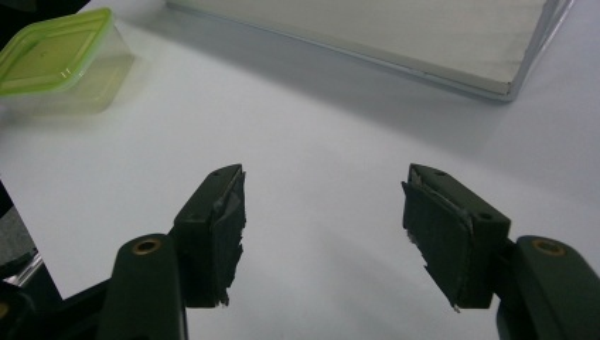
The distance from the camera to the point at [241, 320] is 17.5 cm.
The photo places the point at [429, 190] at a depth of 8.9 cm.
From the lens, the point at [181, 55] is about 31.6 cm away.
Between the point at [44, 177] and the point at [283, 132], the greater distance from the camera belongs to the point at [44, 177].
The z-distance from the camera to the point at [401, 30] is 21.8 cm.
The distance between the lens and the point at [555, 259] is 6.2 cm.
